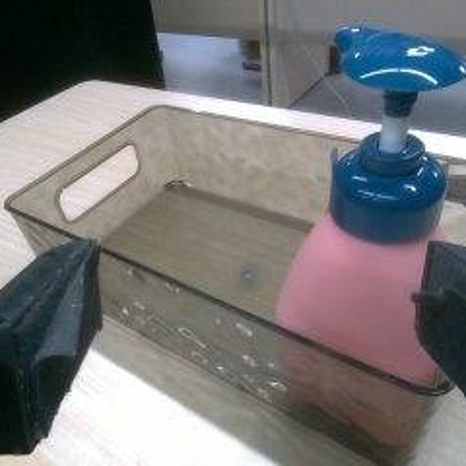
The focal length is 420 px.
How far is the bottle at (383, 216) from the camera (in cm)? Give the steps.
Actual size: about 10.7 cm
Edge pixels: (353, 356), (422, 40)
Size in the image = sqrt((422 - 353)^2 + (356 - 40)^2) = 323 px
Distance = focal length * actual size / size in the image = 420 * 10.7 / 323 = 13.9 cm
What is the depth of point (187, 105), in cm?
52.8
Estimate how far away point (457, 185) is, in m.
0.253
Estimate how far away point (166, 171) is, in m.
0.381
